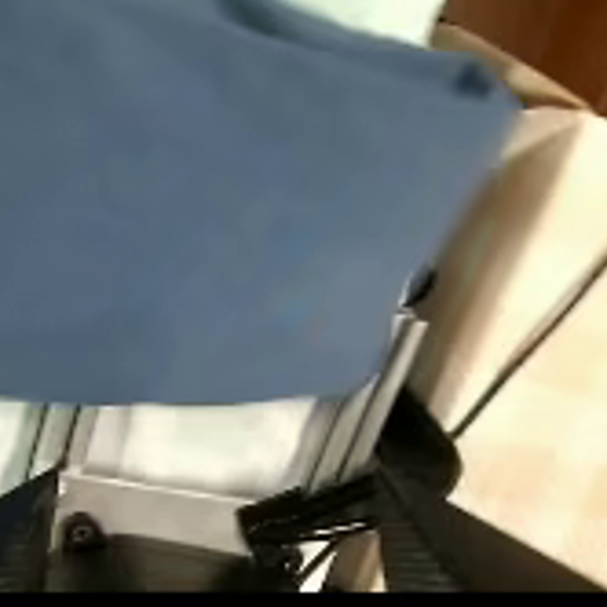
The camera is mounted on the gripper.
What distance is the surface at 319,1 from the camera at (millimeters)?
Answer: 374
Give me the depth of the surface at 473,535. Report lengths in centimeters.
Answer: 15.7
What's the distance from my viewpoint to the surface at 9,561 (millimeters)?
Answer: 150
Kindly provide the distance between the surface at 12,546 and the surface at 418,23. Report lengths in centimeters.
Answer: 31.3
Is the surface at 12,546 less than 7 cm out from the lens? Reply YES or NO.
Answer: NO
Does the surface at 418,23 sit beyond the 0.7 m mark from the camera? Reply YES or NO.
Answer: NO
